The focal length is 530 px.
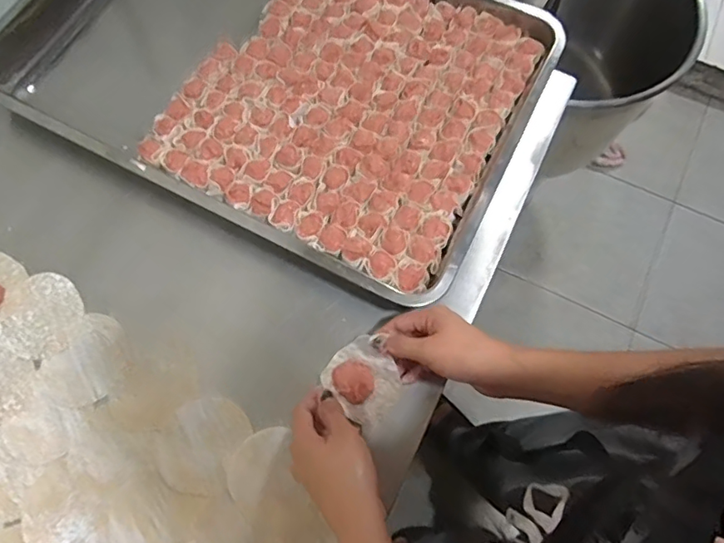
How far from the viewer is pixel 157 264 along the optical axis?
1.789ft

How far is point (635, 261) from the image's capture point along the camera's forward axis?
1.442 metres

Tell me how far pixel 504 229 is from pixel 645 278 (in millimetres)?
1036

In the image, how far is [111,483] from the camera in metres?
0.477

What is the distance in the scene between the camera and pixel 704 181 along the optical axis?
151.5 centimetres

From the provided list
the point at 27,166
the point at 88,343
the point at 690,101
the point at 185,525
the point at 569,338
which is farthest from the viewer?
the point at 690,101

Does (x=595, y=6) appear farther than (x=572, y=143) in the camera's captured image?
No

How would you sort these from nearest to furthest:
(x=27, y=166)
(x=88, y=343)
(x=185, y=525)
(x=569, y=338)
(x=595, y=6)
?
(x=185, y=525) < (x=88, y=343) < (x=27, y=166) < (x=595, y=6) < (x=569, y=338)

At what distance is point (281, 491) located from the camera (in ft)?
1.579

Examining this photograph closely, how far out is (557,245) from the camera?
56.94 inches

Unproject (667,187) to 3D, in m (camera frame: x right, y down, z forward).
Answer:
(0.858, -0.238, 1.524)

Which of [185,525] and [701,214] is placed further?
[701,214]

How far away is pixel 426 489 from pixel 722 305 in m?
0.867

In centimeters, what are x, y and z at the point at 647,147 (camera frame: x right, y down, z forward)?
(81.5, -35.7, 154.7)

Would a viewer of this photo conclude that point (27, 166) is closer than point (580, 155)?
Yes

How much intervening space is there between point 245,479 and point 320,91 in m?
0.411

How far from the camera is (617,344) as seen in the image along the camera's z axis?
1.393 metres

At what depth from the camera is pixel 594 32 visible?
1.194 metres

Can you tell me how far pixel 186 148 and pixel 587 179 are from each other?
1272 mm

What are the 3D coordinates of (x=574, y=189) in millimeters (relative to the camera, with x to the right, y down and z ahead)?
(591, -231, 1501)

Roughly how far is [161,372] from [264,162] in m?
0.236

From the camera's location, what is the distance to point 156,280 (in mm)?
540

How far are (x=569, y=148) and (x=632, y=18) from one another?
17.26 inches
